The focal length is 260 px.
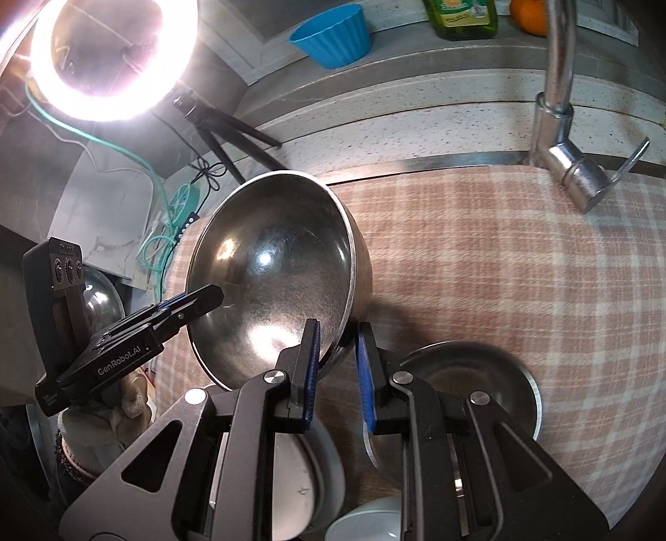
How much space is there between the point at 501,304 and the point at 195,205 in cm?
57.6

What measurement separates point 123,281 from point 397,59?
0.83 m

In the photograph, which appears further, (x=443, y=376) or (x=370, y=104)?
(x=370, y=104)

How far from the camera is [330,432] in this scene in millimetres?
196

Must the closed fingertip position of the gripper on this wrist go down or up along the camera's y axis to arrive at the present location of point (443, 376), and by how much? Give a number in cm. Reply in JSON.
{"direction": "down", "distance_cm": 3.3}

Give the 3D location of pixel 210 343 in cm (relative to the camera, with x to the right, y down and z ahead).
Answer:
(-9.2, 6.0, 16.8)

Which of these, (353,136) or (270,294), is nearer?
(270,294)

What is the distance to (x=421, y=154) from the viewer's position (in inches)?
10.91

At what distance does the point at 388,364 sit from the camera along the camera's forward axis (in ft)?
0.28

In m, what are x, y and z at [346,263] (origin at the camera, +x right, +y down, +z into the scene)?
(0.007, 0.000, 0.158)

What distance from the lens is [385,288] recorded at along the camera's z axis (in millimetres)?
216

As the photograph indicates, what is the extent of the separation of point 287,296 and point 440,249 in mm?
129

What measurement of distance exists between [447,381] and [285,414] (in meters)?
0.11

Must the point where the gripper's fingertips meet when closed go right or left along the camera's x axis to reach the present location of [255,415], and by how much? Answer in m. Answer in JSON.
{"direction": "left", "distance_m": 0.023}

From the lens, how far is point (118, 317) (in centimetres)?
54.5

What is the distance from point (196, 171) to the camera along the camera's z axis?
1.700ft

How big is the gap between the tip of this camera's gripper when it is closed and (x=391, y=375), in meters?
0.05

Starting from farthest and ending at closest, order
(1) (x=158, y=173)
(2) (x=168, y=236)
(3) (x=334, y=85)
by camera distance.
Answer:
(1) (x=158, y=173), (2) (x=168, y=236), (3) (x=334, y=85)

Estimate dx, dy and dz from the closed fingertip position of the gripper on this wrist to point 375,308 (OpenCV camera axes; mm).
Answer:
(34, 2, 85)

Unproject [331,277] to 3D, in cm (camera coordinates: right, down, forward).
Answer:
(-0.2, 0.9, 16.2)

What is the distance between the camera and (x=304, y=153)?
14.85 inches

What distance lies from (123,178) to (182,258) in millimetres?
355

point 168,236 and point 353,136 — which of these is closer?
point 353,136

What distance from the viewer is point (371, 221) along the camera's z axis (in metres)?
0.24

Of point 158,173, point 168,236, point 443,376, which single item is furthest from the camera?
point 158,173

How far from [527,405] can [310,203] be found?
7.35 inches

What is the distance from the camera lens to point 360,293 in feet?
0.39
